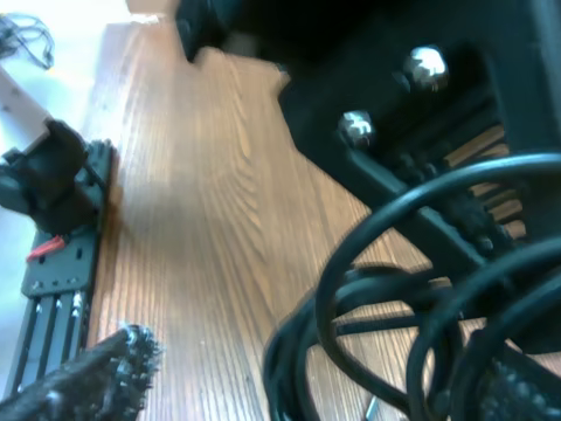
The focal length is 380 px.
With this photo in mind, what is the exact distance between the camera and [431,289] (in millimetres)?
92

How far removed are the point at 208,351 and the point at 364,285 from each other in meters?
0.350

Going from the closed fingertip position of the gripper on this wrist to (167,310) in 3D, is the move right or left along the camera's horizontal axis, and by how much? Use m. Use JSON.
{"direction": "left", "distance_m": 0.136}

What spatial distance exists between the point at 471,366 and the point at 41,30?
2.857m

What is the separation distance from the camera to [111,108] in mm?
666

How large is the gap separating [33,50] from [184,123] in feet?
6.812

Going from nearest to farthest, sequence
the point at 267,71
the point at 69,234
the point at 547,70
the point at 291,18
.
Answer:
the point at 547,70 → the point at 291,18 → the point at 69,234 → the point at 267,71

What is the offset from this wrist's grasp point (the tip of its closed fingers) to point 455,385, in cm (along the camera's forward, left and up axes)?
(-0.8, -3.3, -0.7)

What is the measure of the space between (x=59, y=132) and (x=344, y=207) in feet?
1.131

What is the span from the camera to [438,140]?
0.269 ft

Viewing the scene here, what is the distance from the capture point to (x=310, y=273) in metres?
0.470

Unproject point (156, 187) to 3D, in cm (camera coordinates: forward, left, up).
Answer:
(55.8, 17.6, 3.3)

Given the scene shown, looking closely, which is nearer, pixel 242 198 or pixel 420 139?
pixel 420 139

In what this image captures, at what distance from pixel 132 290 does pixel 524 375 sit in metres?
0.457

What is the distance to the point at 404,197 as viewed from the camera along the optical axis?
0.269 ft

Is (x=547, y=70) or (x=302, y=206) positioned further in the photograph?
(x=302, y=206)

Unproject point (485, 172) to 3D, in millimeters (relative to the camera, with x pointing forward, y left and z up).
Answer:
(68, -39, 7)

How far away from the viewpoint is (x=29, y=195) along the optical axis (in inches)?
15.81

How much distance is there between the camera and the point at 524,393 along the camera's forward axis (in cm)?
6.5

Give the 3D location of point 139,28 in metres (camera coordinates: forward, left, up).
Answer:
(0.825, 0.295, 0.385)

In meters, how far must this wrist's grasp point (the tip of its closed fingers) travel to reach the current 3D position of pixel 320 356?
0.340

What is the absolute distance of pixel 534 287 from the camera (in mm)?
67

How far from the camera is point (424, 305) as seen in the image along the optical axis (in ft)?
0.312

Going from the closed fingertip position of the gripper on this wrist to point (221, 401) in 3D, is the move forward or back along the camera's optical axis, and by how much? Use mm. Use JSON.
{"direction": "forward", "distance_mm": 292}

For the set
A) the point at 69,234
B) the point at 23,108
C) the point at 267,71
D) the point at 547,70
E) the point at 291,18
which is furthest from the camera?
the point at 267,71

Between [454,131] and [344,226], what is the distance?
0.436m
